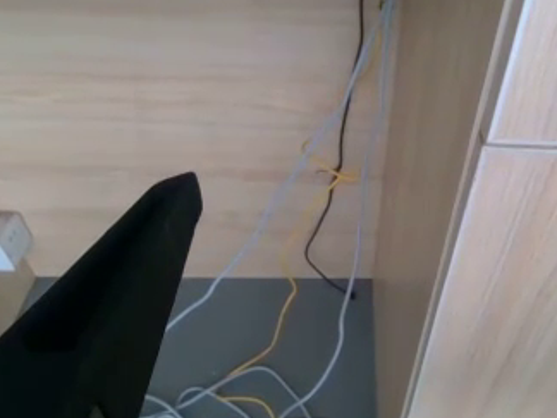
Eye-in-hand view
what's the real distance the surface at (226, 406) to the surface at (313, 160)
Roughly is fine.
48 centimeters.
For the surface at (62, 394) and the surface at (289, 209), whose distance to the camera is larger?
The surface at (289, 209).
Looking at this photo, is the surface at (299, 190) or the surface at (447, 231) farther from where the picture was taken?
The surface at (299, 190).
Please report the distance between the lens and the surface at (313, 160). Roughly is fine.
102 centimeters.
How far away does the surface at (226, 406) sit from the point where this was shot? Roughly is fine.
110 centimeters.
